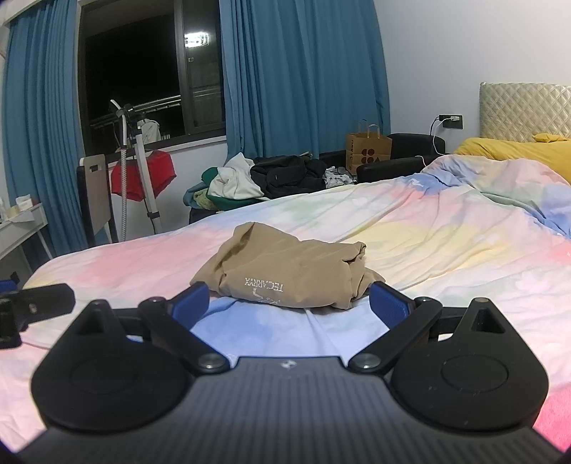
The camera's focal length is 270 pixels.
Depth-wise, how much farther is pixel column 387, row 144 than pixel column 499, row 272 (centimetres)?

134

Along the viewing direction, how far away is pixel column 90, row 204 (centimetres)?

92

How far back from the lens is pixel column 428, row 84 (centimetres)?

140

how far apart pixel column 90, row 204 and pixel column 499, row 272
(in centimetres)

138

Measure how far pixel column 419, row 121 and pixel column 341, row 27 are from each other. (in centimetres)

93

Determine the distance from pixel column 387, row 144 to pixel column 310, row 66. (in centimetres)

77

